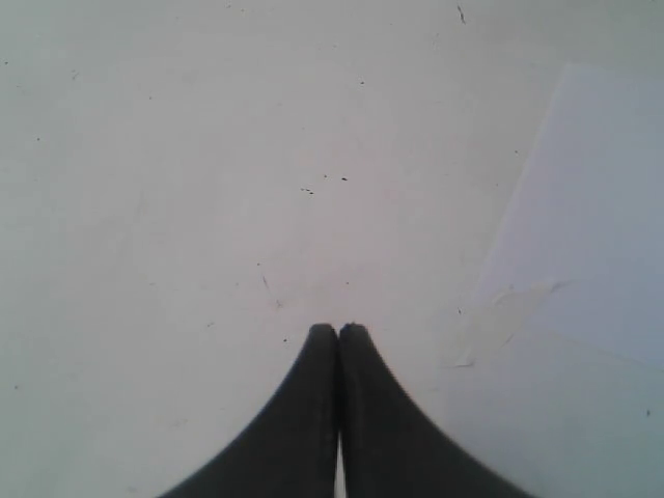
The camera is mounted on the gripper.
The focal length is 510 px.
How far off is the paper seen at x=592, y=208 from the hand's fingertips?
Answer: 0.223 meters.
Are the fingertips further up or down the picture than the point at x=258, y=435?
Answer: Up.
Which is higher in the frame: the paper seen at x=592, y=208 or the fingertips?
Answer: The paper seen at x=592, y=208.
